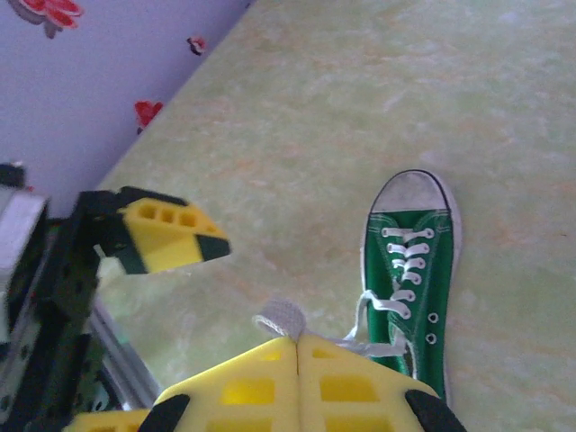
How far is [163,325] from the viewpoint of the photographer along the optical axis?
44.4 centimetres

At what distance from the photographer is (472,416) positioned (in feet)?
0.932

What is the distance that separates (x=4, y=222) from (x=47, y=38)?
1.961 feet

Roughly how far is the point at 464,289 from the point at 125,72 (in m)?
0.671

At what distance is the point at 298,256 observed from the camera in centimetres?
41.1

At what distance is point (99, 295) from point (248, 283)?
0.827ft

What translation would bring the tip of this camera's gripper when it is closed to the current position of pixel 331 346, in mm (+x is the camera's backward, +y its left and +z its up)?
(10, -8, 6)

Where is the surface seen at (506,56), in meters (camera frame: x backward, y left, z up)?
(-0.414, -0.258, 0.192)

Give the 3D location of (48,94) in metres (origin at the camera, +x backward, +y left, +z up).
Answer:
(-0.586, 0.409, 0.207)

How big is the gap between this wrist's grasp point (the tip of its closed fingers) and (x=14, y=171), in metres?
0.127

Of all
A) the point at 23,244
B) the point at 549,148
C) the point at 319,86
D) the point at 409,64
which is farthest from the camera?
the point at 319,86

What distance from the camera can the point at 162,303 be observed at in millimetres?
459

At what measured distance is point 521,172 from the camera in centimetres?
35.1

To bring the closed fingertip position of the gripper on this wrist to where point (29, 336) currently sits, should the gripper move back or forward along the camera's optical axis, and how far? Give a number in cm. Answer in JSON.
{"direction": "forward", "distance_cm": 6.0}

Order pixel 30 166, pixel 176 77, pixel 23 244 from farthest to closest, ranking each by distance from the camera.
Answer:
pixel 176 77 → pixel 30 166 → pixel 23 244

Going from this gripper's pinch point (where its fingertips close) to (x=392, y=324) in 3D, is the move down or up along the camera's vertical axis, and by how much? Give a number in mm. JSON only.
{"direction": "down", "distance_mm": 50}

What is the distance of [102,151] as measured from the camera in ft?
2.261

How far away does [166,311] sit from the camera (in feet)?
1.479

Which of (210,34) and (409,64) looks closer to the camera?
(409,64)

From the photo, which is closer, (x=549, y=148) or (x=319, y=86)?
(x=549, y=148)

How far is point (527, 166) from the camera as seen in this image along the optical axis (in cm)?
35.1

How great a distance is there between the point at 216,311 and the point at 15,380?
0.930 ft

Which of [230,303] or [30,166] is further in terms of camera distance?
[30,166]

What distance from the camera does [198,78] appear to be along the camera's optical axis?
25.70 inches

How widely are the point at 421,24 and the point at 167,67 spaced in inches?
19.21

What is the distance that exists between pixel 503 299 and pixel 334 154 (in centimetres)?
24.9

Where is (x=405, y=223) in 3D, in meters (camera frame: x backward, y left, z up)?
(-0.335, -0.110, -0.007)
